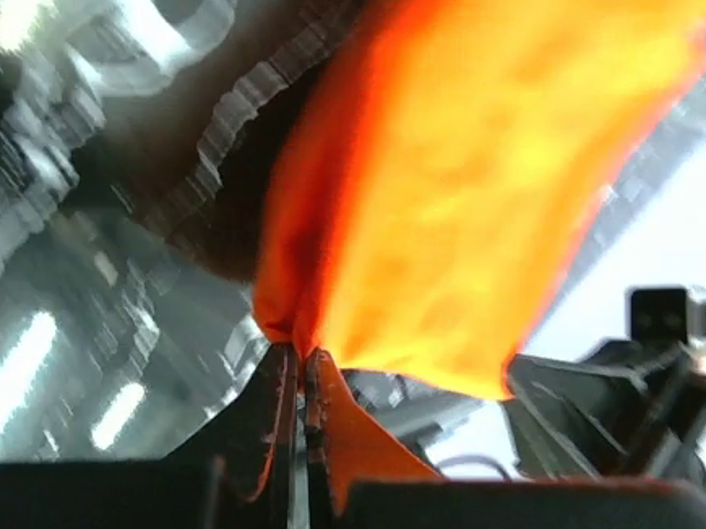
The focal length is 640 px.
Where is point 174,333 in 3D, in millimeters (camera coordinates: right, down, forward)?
(-49, 19, 169)

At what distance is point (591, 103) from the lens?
0.752ft

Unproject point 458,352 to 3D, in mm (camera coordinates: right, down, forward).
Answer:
(43, 36, 261)

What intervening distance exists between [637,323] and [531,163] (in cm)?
22.9

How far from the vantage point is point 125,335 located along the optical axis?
0.501 feet

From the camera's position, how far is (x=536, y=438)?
12.44 inches

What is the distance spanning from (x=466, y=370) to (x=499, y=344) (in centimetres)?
2.3

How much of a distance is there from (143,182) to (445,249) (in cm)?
11.7

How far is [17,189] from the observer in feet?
0.337

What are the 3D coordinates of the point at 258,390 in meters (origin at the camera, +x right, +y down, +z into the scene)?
(-0.017, 0.022, 0.111)

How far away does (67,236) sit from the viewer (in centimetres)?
11.8

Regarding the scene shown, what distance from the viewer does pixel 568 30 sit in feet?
0.631

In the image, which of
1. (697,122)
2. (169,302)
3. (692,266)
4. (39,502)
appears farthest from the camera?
(692,266)

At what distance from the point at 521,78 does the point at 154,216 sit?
0.378 feet

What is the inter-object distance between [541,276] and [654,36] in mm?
100

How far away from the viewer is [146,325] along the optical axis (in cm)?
15.7

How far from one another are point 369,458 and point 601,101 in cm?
19.2

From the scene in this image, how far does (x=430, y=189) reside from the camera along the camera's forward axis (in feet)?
0.624

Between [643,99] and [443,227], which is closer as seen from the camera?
[443,227]

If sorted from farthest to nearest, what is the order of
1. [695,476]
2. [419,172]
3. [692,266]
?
1. [692,266]
2. [695,476]
3. [419,172]

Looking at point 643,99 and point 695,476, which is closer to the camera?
point 643,99

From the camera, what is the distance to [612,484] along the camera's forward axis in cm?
3.5
